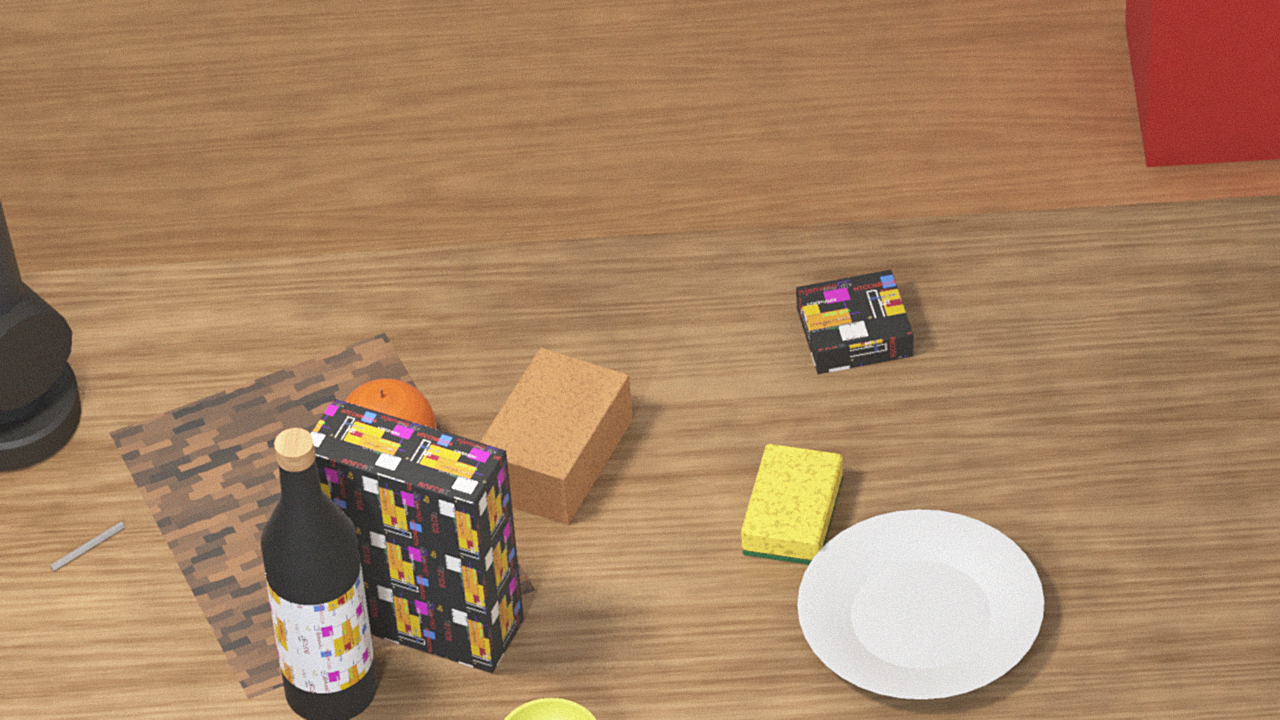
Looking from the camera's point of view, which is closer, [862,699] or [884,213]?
[862,699]

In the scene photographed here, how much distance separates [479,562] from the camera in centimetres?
397.6

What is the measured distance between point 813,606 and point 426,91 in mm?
1853

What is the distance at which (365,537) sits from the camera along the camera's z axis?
13.180 ft

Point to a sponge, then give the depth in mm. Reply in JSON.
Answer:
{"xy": [792, 504], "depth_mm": 4147}

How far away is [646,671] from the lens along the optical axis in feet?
13.365

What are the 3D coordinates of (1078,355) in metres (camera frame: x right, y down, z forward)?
(0.376, -0.004, 4.285)

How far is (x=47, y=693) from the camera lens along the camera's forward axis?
4089 millimetres

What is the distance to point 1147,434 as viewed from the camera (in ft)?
13.847

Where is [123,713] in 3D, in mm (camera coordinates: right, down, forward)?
(-421, 288, 4071)

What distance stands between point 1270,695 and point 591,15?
2.073 meters

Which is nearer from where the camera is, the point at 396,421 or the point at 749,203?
the point at 396,421

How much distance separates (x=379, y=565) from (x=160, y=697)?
0.216 meters

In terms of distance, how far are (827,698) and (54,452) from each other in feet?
2.339

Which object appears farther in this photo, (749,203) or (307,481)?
(749,203)

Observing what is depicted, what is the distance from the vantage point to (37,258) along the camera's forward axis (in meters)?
5.676

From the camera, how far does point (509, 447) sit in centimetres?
416.8

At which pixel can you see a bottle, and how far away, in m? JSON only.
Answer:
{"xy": [316, 592], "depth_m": 3.931}

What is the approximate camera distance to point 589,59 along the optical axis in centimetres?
585.1
